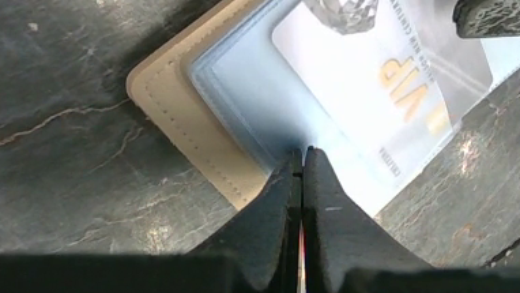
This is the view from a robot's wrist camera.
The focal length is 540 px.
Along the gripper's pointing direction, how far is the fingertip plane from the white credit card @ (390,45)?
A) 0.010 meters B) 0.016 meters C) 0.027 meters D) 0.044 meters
C
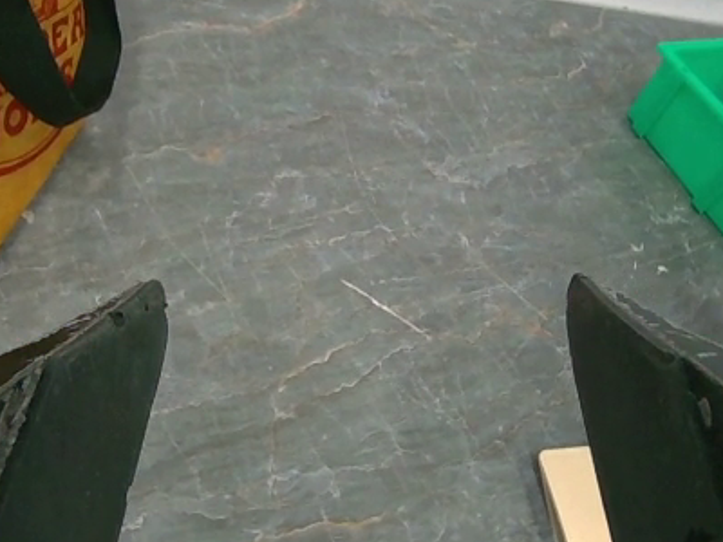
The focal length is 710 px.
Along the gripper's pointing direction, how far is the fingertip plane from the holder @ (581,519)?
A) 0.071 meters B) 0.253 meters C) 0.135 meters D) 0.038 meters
D
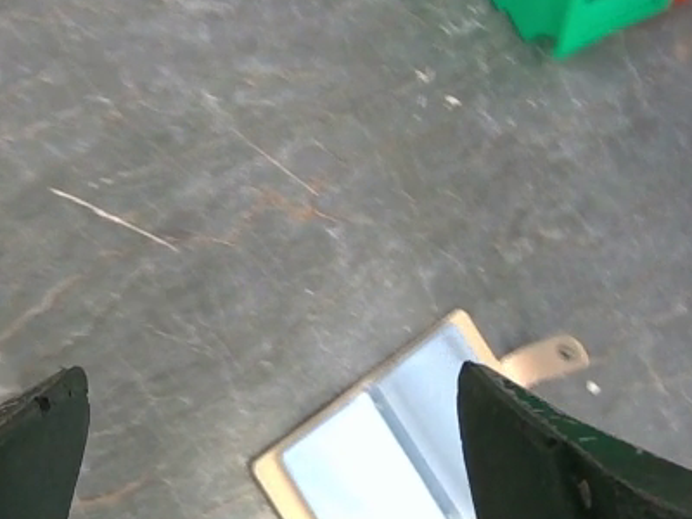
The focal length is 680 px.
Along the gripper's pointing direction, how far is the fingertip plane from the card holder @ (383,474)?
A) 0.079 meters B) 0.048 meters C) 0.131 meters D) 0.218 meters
A
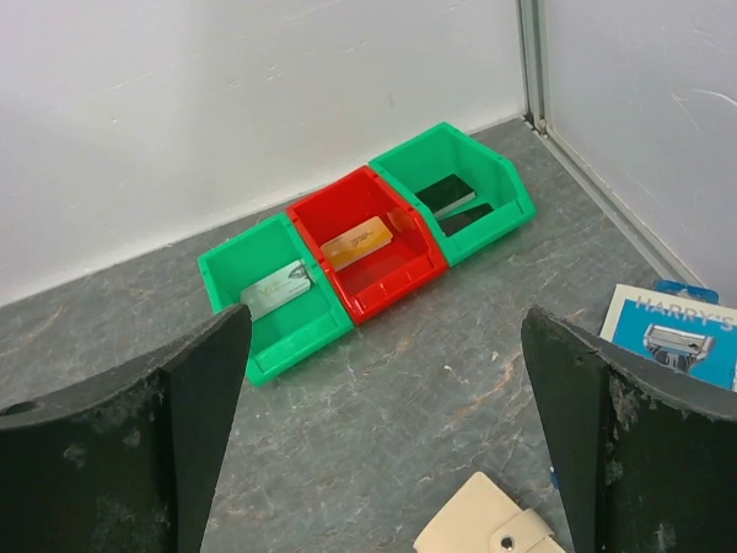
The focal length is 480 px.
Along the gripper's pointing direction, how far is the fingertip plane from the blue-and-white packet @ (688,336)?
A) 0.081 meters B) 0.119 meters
B
